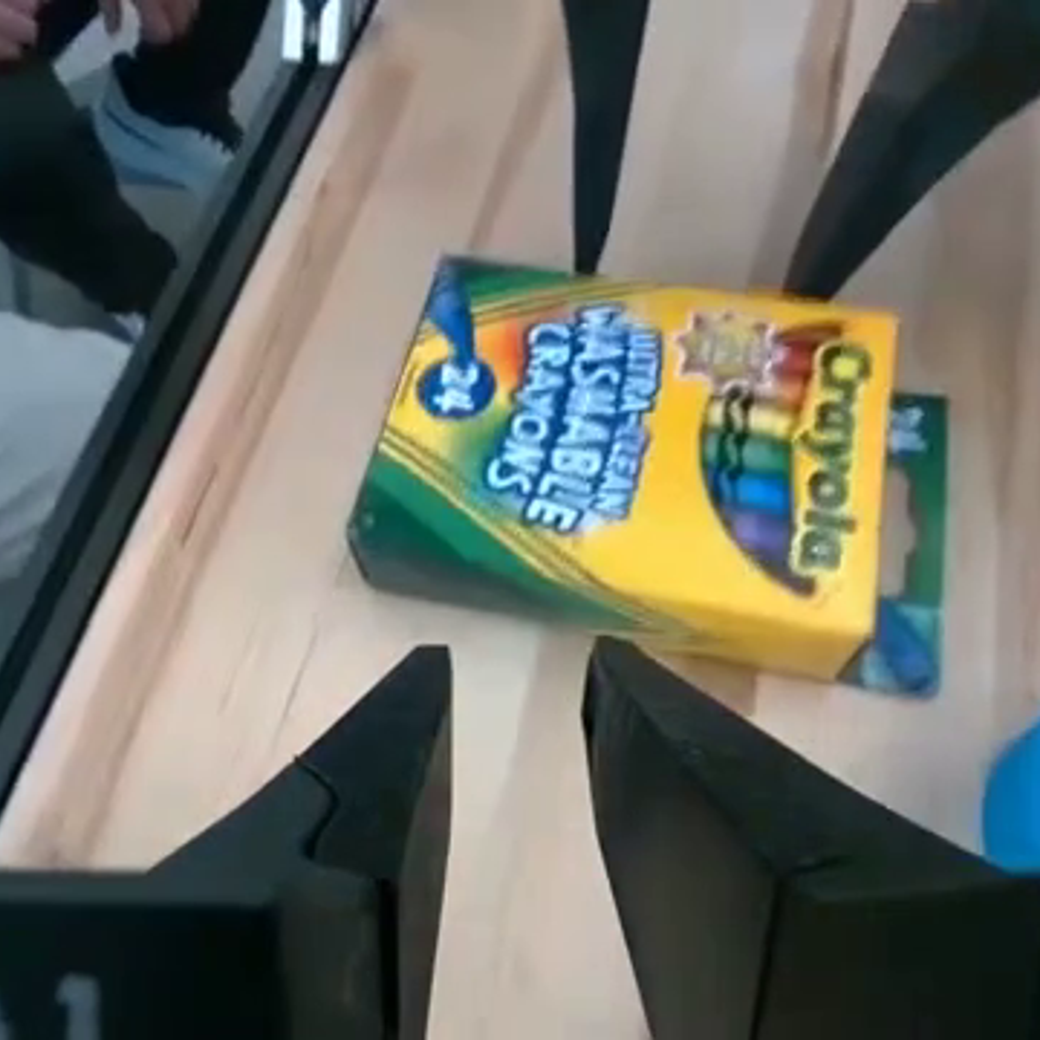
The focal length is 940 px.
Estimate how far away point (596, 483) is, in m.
0.18
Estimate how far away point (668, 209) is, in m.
0.24
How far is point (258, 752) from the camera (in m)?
0.19
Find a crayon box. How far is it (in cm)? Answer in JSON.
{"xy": [619, 486], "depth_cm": 17.7}
